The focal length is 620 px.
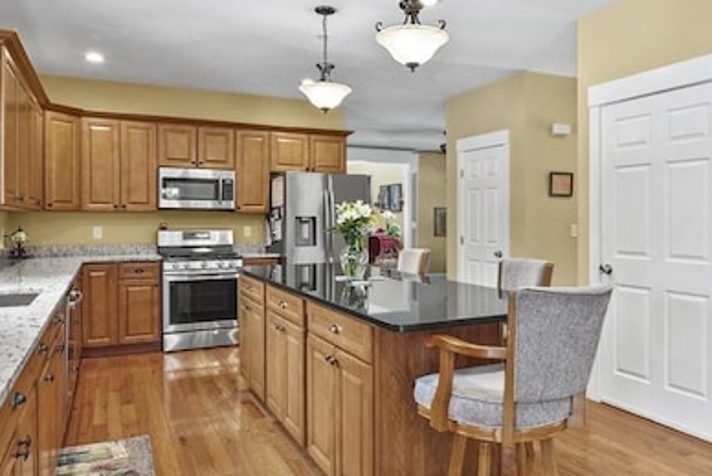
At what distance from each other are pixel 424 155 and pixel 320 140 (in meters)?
4.23

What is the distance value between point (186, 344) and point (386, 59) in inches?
123

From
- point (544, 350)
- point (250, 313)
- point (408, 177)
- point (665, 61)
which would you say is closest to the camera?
point (544, 350)

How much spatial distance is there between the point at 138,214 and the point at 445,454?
485 centimetres

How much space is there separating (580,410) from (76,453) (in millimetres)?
2627

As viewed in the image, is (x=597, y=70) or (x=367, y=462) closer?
(x=367, y=462)

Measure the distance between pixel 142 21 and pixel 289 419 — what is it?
286cm

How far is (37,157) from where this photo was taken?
5.16 meters

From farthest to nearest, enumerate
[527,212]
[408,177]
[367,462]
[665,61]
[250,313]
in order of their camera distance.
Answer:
[408,177]
[527,212]
[250,313]
[665,61]
[367,462]

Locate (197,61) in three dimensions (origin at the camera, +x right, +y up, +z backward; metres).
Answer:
(-1.33, 1.50, -5.42)

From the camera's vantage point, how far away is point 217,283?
5.94 meters

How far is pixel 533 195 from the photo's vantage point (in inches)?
226

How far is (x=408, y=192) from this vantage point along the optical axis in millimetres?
11114

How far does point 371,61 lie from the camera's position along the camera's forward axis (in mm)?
5314

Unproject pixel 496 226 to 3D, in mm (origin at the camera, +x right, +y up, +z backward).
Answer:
(1411, 112, -6109)

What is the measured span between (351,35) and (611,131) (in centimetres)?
200

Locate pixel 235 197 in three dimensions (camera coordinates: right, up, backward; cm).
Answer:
(-118, 41, -641)

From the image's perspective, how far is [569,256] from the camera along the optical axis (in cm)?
589

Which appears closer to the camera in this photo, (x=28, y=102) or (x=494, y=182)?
(x=28, y=102)

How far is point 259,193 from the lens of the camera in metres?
6.52

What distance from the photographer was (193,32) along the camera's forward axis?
15.1 feet

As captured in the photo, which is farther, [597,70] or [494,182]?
[494,182]

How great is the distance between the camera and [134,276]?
577cm
